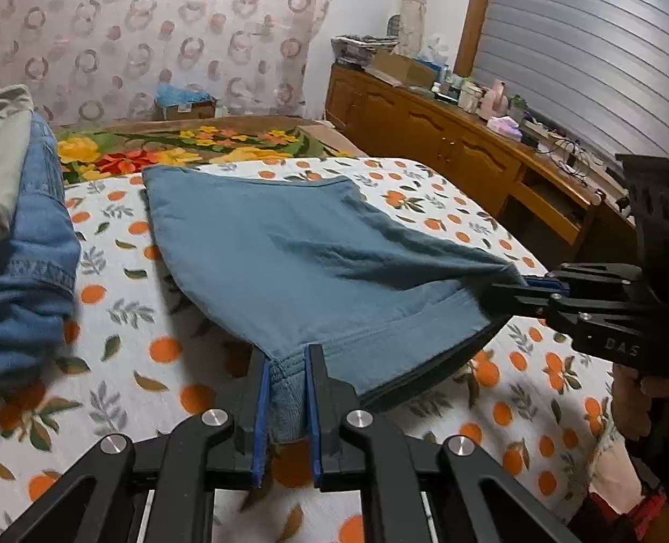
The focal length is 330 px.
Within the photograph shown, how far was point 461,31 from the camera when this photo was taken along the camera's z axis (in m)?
1.505

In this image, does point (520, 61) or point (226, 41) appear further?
point (226, 41)

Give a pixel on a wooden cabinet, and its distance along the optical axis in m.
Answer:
(458,150), 1.401 m

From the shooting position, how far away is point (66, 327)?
0.167 m

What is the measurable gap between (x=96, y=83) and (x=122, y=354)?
75.98 inches

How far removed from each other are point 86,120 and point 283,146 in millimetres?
1288

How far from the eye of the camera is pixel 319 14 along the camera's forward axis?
5.413ft

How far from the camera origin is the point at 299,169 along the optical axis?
15.74 inches

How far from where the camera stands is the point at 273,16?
5.041 feet

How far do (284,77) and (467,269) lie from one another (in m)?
2.109

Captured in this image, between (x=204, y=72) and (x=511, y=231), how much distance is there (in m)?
1.850

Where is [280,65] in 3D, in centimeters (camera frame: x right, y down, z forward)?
(-29.5, -129.1, 177.7)

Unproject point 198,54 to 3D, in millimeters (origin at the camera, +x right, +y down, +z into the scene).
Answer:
(-728, -1256, 1495)

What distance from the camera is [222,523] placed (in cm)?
11.8

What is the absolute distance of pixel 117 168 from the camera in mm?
830

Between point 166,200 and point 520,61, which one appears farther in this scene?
point 520,61

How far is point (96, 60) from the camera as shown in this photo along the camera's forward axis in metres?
1.180

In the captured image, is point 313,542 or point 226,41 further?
point 226,41
